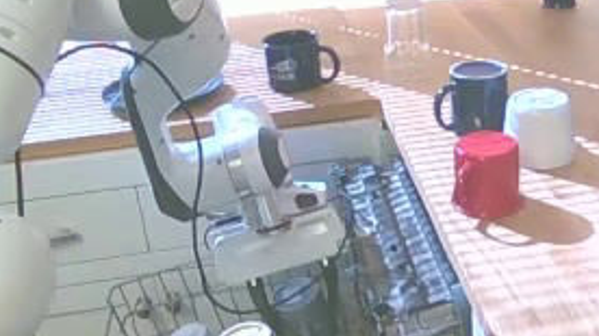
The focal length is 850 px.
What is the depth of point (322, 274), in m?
1.246
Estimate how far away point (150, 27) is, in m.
0.758
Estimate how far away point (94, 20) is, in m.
0.758
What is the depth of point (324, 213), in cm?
121.8
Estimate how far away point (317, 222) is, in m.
1.230
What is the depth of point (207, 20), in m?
0.918
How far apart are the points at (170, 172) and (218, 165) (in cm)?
6.0
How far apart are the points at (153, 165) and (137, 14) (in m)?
0.357
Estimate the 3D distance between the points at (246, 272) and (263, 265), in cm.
2.7
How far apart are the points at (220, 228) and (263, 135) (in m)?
0.206
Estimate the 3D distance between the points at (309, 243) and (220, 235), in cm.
12.9
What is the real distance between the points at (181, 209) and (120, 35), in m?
0.377
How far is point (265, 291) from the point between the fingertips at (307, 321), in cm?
7.9
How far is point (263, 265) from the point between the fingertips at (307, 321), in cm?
11.3
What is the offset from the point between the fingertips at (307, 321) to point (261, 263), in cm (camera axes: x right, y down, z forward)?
-6.2, -9.3, -3.5
